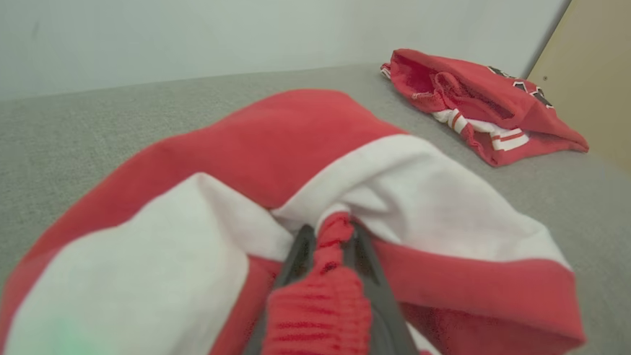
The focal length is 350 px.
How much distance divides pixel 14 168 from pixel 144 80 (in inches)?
12.46

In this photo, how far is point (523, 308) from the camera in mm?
86

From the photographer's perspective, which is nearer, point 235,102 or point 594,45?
point 235,102

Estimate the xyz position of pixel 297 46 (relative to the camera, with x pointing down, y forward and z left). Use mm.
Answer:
(-205, 576, 28)

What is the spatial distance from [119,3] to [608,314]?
0.526 metres

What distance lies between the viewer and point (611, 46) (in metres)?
1.003

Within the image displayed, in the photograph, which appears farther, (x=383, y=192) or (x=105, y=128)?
(x=105, y=128)

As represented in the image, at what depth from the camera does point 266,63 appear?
55.6 cm

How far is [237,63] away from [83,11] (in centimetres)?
19.5

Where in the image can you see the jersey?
[484,94]

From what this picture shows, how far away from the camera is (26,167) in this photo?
175mm

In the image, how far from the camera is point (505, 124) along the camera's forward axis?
0.309 meters

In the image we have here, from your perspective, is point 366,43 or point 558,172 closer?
point 558,172

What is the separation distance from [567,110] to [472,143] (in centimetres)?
104.6

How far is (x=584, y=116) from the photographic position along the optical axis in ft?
3.506

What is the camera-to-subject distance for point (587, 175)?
13.73 inches

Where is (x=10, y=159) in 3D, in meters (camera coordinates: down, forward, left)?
(-0.009, 0.178, 0.156)

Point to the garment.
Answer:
(267, 143)

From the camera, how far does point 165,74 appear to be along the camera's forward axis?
1.550 feet
